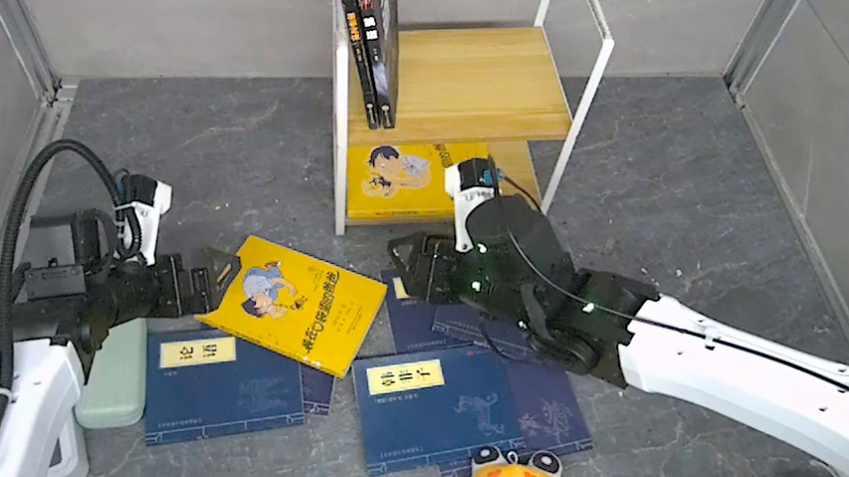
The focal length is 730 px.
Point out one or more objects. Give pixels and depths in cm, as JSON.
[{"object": "black wolf cover book", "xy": [390, 77], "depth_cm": 83.9}, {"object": "blue book", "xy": [431, 410], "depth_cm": 86.7}]
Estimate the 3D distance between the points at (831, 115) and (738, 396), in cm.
75.1
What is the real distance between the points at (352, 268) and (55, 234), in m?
0.46
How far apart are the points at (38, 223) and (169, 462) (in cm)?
37.0
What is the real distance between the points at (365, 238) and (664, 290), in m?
0.41
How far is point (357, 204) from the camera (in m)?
1.02
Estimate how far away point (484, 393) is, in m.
0.87
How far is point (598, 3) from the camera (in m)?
0.81
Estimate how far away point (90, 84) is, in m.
1.24
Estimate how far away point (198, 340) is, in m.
0.92
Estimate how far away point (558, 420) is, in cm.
86.3
